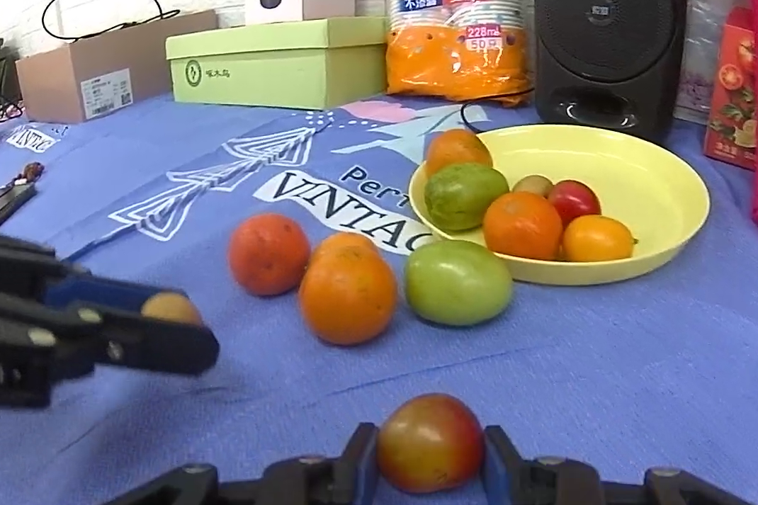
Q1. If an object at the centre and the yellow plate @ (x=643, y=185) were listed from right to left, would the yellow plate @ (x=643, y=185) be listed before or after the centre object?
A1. before

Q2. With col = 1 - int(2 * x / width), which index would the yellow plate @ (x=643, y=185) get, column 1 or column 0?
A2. column 0

